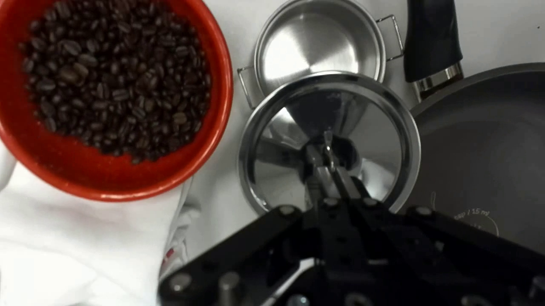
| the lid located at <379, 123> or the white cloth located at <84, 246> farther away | white cloth |
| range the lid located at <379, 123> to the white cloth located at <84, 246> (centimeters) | 22.5 |
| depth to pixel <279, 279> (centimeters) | 11.7 |
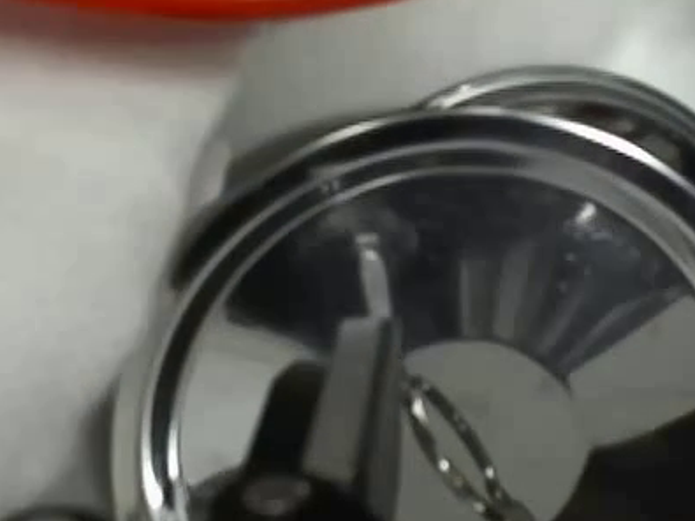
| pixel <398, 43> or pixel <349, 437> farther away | pixel <398, 43> |
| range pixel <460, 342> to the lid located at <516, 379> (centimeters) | 1.0 |
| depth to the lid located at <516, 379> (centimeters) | 19.0 |
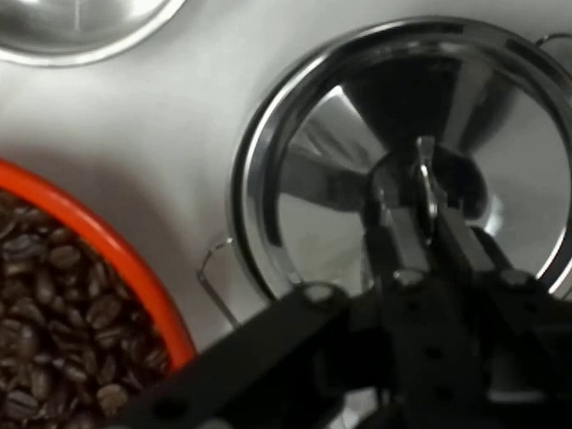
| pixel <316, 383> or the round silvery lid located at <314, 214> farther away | round silvery lid located at <314, 214> |
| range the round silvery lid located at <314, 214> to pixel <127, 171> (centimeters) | 6.9 |
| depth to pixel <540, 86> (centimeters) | 17.1 |
